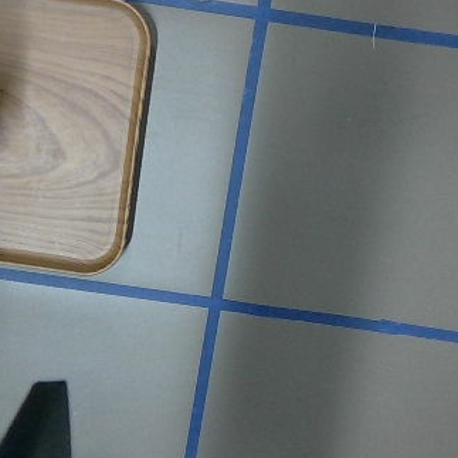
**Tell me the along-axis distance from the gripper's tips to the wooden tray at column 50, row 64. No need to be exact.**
~36cm

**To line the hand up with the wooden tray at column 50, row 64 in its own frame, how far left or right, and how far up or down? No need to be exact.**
14cm left; 9cm up

